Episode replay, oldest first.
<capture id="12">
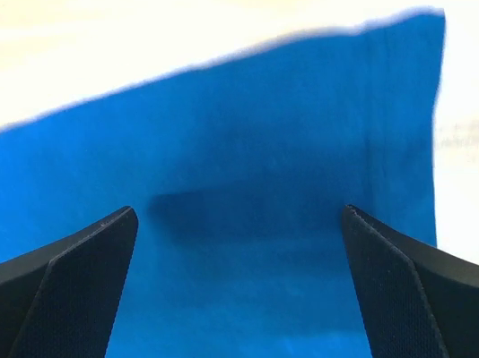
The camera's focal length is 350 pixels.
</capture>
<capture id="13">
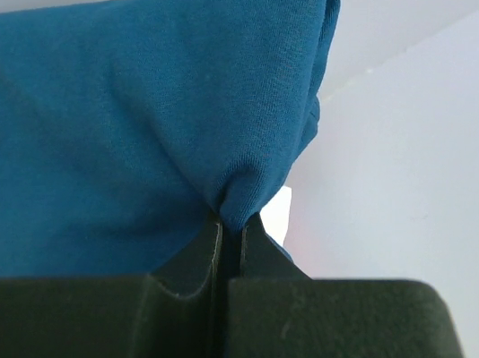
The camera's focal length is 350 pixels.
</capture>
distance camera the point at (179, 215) approximately 14.1 cm
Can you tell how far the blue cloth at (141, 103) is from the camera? approximately 13.7 cm
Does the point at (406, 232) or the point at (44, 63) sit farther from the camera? the point at (406, 232)
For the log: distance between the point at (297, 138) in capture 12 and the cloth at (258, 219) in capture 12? approximately 4.2 cm
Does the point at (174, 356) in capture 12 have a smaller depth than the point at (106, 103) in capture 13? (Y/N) N
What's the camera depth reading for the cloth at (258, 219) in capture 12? approximately 16.4 cm
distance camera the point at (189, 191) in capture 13 approximately 13.6 cm
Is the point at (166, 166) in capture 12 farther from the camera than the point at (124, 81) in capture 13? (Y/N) Y
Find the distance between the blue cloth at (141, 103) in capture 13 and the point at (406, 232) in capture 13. approximately 30.8 cm
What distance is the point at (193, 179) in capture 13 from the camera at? approximately 12.5 cm
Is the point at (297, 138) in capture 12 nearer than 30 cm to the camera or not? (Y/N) Y
